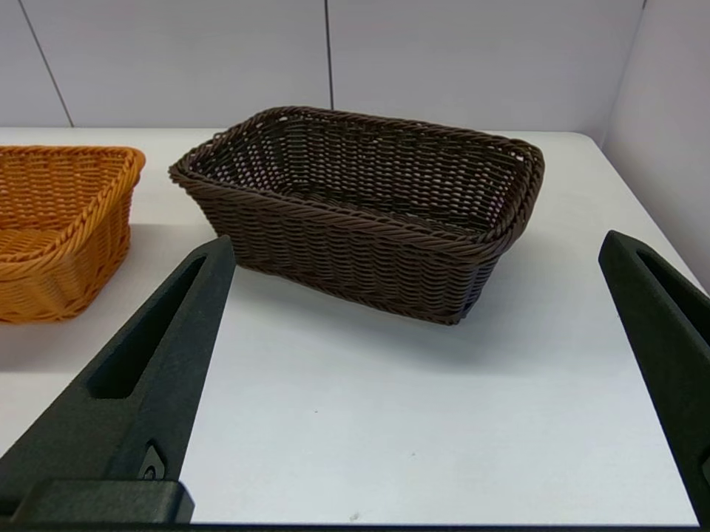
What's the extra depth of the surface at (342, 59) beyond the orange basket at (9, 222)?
The front-to-back separation from the orange basket at (9, 222) back to the surface at (342, 59) is 5 inches.
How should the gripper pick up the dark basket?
Pinch one wall at the rim.
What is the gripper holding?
Nothing
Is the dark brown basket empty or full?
The dark brown basket is empty.
